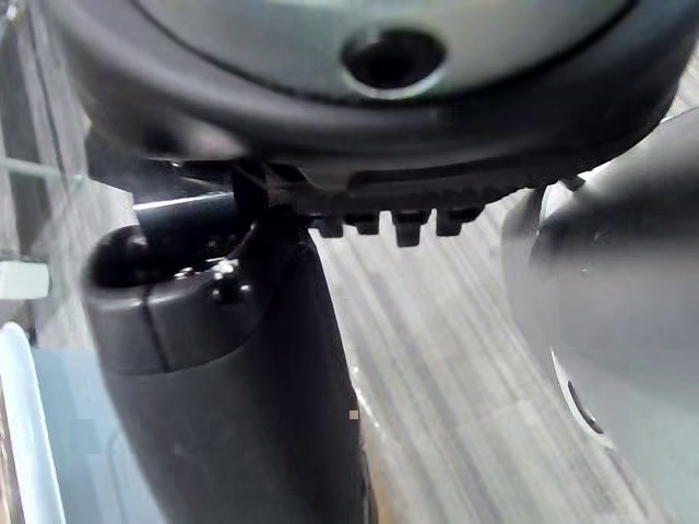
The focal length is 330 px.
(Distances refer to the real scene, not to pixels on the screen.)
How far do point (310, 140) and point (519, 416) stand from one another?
76.6 cm

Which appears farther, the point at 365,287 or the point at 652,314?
the point at 365,287

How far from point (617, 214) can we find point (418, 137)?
110 millimetres

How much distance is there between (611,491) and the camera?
60.3 cm

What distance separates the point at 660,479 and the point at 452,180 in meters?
0.123

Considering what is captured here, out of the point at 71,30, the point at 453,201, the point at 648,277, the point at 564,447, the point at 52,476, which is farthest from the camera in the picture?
the point at 564,447

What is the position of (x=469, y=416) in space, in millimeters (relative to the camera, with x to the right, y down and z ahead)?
(242, 319, 708)

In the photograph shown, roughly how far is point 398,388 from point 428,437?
126mm

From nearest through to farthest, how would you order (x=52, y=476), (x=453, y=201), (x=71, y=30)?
(x=71, y=30) → (x=453, y=201) → (x=52, y=476)

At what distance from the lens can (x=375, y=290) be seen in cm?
77.6

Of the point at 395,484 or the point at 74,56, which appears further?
the point at 395,484

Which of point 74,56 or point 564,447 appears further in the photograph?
point 564,447

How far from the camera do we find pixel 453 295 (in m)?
0.695

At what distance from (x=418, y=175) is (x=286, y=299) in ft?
0.116

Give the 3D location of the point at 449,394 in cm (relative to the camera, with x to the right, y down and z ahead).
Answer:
(20.5, 27.8, 72.3)

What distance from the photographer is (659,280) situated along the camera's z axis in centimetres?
10.3

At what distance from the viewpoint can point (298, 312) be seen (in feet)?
0.206

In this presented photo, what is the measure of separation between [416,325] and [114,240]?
2.357 feet

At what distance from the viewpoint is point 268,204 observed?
0.067 meters

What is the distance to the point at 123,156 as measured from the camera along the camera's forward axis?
5.7 centimetres

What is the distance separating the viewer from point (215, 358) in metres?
0.051

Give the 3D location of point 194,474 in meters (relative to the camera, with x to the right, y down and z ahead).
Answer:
(-0.028, 0.036, 0.057)

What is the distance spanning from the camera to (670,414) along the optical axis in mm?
97
